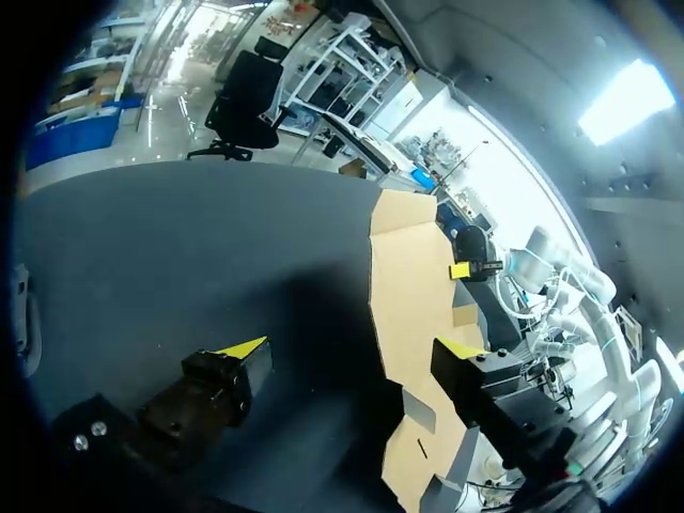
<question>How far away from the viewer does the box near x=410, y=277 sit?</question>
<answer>Approximately 23.2 cm.</answer>
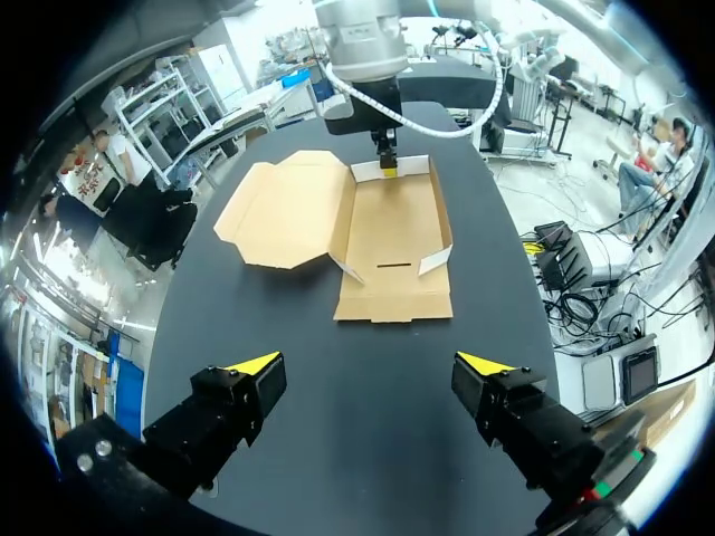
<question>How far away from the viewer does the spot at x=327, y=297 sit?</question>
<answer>Approximately 31.0 cm.</answer>
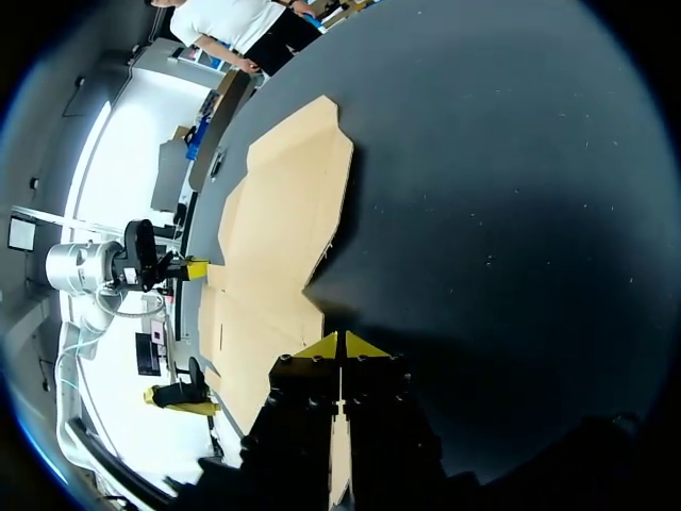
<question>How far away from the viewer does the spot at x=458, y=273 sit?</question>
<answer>Approximately 8.9 cm.</answer>
